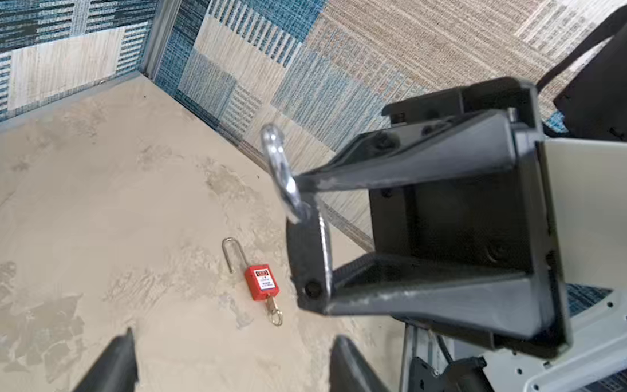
> How far is the spot at (245, 110) from me, looking through this camera?
(A) 20.3 inches
(B) 89.4 inches
(C) 54.5 inches
(D) 33.2 inches
(D)
> The spot at (624, 87) is how far from the spot at (18, 261)?
(A) 4.6 inches
(B) 22.0 inches
(C) 48.4 inches
(D) 10.0 inches
(B)
> What is the distance between the spot at (245, 110) and the spot at (49, 118), measured point to point?
(A) 15.9 inches
(B) 25.2 inches
(A)
> Estimate how far the spot at (465, 162) lies from the spot at (221, 315) in the physical scene.
(A) 18.8 inches
(B) 8.7 inches
(A)
> I want to know how far the spot at (49, 118) is from the camera.
(A) 103.4 inches
(B) 62.3 inches
(C) 37.5 inches
(D) 22.6 inches
(D)
> The spot at (465, 162) nearer to the lens than the spot at (221, 315)?
(A) No
(B) Yes
(B)
> How much distance separates the camera from the spot at (18, 261)?
(A) 66.1 inches
(B) 16.7 inches
(C) 8.4 inches
(D) 33.2 inches
(B)
